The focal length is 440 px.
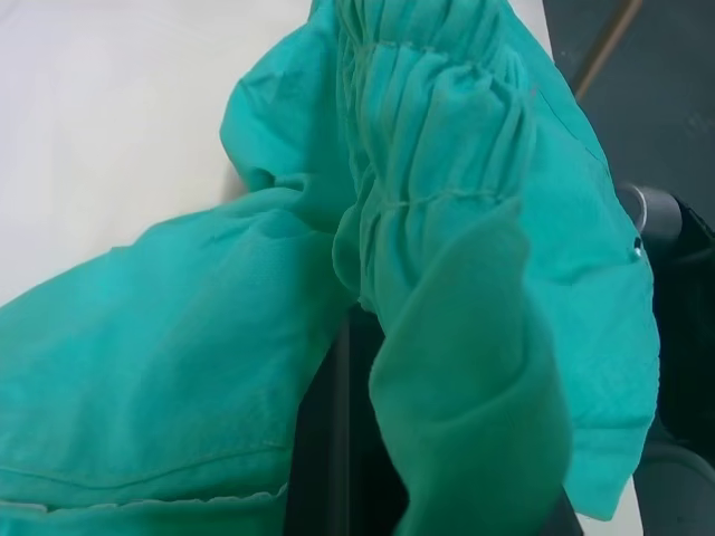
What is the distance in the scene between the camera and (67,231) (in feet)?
0.694

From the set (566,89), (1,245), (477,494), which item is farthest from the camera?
(1,245)

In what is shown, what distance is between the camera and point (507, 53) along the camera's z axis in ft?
0.267

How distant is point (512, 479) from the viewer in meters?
0.062

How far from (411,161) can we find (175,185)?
18.5 cm

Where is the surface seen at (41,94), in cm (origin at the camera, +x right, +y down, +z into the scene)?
(-18.3, -10.2, 25.2)

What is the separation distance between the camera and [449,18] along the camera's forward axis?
82mm

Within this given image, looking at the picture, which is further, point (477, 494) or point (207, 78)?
point (207, 78)

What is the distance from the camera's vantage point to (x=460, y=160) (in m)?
0.072

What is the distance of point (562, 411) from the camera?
0.217 ft

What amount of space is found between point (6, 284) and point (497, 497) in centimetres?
21.7

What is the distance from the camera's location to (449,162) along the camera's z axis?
72 mm

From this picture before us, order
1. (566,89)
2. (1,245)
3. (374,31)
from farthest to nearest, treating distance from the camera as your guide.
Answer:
1. (1,245)
2. (566,89)
3. (374,31)

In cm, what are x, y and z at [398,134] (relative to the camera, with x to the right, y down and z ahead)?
(0.7, -2.4, 7.7)

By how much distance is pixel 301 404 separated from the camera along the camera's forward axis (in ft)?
0.237

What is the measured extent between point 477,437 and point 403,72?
64 millimetres

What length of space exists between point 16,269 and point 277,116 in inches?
5.65

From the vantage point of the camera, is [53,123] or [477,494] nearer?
[477,494]

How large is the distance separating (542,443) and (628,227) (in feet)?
0.259

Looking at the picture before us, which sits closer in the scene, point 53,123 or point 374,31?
point 374,31

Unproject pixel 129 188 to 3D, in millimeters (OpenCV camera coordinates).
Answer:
(-118, -42, 226)

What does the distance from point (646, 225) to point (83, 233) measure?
413 mm

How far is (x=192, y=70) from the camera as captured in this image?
26.8cm
